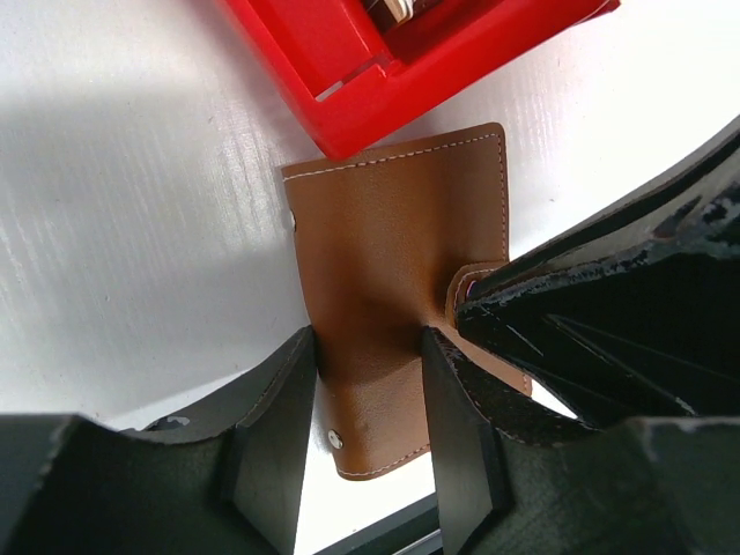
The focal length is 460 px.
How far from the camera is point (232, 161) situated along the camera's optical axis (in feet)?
0.43

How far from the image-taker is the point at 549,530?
2.01 inches

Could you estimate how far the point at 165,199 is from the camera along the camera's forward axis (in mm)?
127

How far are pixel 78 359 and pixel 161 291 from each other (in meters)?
0.03

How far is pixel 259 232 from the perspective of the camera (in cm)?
13.9

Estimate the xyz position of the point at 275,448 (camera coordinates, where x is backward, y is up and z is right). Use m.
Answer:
(-0.087, -0.031, -0.019)

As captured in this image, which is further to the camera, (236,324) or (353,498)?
(353,498)

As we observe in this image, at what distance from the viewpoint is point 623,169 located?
0.19 meters

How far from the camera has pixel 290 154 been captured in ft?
0.45

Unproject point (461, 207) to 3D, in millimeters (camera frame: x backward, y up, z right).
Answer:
(-149, 25, 29)

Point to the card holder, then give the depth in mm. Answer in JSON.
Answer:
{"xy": [393, 243], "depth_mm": 141}

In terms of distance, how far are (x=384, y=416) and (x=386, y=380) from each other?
1.3 cm

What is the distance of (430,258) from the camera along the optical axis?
14.7cm

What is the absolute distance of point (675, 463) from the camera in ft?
0.10

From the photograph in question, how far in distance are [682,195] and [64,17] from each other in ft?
0.48

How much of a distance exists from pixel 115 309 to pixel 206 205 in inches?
1.53

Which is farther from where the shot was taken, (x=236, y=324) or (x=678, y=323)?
(x=236, y=324)

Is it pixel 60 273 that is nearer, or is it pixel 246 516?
pixel 246 516
